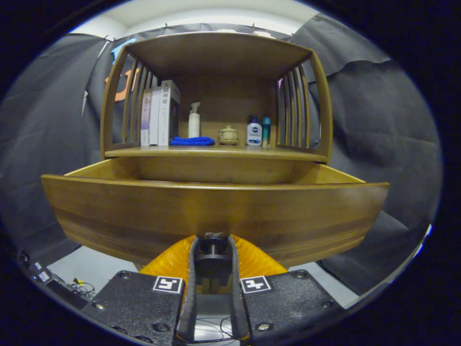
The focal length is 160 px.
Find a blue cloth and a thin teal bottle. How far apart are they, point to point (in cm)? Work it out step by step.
Blue cloth: pixel (192, 141), depth ≈ 49.2 cm
Thin teal bottle: pixel (266, 130), depth ≈ 58.9 cm
Offset in the image plane ≈ 29.5 cm
Depth offset = 58.9 - 49.2 = 9.7 cm
Total distance = √(offset in the image plane² + depth offset²) = √(29.5² + 9.7²) = 31.1 cm
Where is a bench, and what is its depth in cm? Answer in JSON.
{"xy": [216, 153], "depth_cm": 30.6}
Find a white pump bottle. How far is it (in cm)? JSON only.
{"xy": [194, 120], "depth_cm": 56.7}
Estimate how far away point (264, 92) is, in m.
0.567
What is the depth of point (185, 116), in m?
0.604
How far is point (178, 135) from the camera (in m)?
0.622
